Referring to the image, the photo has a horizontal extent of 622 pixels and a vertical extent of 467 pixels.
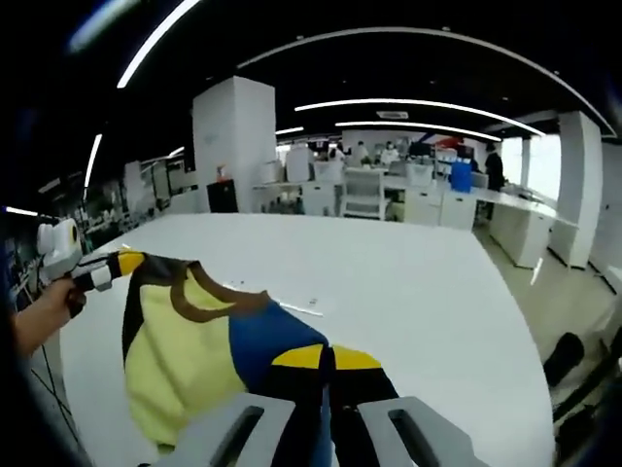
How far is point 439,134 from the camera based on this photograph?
4979mm

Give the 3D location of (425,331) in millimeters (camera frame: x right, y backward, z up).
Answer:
(185, -317, -145)

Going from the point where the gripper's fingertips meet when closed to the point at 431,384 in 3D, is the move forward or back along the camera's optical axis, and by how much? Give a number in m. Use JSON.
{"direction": "forward", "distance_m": 0.092}

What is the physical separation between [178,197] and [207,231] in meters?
1.30

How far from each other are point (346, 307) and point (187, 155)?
12.649 ft

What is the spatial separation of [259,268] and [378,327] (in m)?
0.36

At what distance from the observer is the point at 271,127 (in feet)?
9.89

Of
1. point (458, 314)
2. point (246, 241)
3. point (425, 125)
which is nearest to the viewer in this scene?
point (458, 314)

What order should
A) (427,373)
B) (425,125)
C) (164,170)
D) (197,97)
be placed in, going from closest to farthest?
(427,373)
(197,97)
(164,170)
(425,125)

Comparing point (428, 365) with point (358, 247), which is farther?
point (358, 247)

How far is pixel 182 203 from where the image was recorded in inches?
68.93

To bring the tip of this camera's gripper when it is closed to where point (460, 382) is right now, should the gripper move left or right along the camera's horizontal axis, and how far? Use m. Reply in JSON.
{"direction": "right", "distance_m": 0.193}

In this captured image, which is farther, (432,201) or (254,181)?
(254,181)

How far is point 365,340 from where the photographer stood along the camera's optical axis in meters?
0.32

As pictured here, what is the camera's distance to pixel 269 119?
9.601 feet

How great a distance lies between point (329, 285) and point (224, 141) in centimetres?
291.7

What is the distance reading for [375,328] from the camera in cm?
34.1

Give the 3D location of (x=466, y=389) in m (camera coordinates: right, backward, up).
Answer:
(0.210, -0.191, -0.202)

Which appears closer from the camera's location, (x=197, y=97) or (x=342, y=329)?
(x=342, y=329)

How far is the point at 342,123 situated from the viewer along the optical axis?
223.53 inches

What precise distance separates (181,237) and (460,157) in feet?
17.73

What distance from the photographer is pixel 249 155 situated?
105.65 inches

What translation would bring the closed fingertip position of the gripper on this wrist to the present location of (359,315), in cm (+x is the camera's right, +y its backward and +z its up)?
(5.9, -24.6, -6.9)

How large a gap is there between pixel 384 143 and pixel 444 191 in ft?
16.02

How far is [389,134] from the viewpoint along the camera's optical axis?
5.66 m

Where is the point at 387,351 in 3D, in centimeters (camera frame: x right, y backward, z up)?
(10.4, -29.0, -16.2)

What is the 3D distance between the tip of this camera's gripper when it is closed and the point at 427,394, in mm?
212
